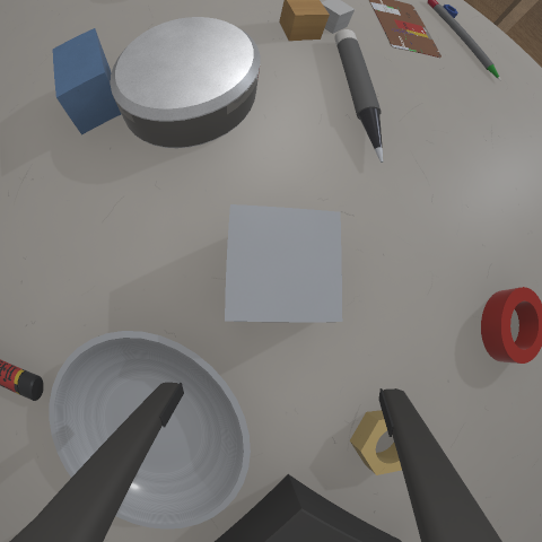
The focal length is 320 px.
[request] Tell me the sideways offset of the bowl located at (181, 453) relative to the end effector. Reply in plain English.
[reply] Close to 56 mm left.
[request] How far apart are the fingertips and the can located at (186, 81)? Reply in plain English.
[reply] About 147 mm from the can located at (186, 81).
[request] Along the approach direction, how far must the gripper still advance to reach the bowl located at (181, 453)? Reply in plain English.
[reply] Around 27 mm forward.
[request] The roll of tape located at (500, 325) and the nut located at (368, 440), which one is more close to the robot fingers? Reply in plain English.
[reply] The nut is the closer one.
[request] Left or right: where is the block located at (84, 81) relative to the jaws? Reply in plain English.
[reply] Left.
